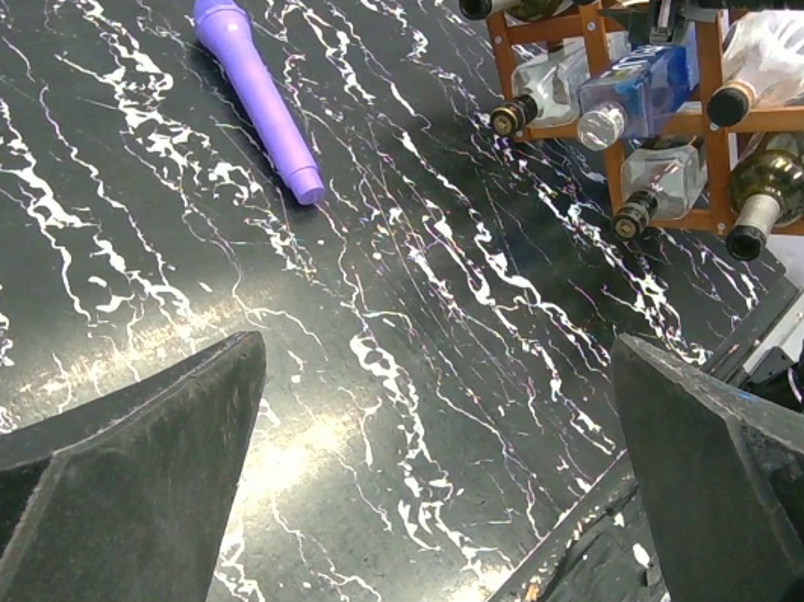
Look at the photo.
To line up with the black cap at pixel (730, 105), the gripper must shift right.
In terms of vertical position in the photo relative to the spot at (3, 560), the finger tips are further up.
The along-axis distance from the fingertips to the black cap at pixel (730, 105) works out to 0.30 m.
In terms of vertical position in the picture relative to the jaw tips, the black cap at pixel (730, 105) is further up.
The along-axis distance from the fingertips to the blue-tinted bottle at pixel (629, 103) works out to 0.35 m.
